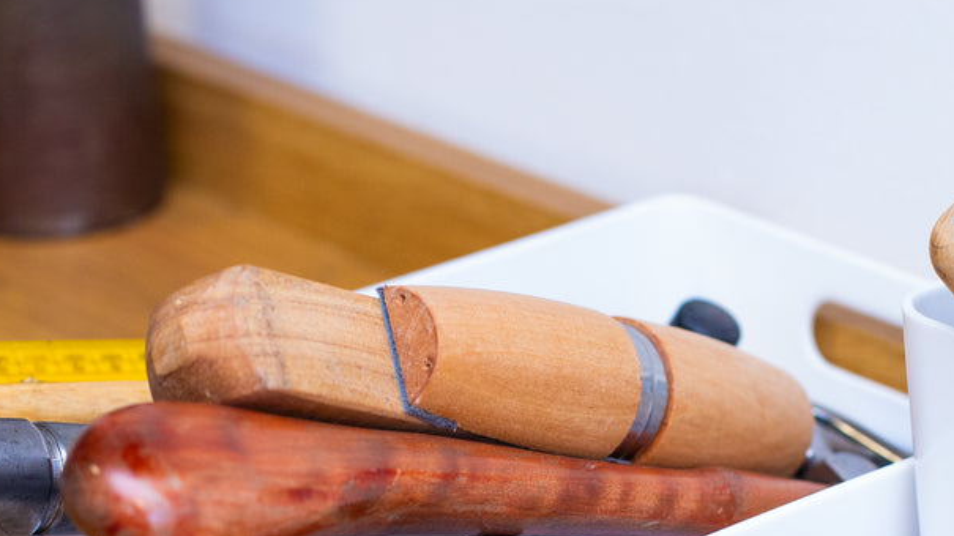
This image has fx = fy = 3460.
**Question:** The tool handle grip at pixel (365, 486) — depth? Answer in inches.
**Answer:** The depth is 29.0 inches.

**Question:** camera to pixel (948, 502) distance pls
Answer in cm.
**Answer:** Roughly 80.9 centimetres.

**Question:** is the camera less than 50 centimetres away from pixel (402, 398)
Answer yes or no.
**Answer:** No.

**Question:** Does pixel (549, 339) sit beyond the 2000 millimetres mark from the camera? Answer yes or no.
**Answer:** No.

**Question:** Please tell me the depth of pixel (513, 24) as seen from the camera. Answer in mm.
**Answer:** 1079 millimetres from the camera.

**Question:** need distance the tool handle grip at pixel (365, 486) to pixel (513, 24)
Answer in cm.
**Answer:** roughly 37.6 centimetres

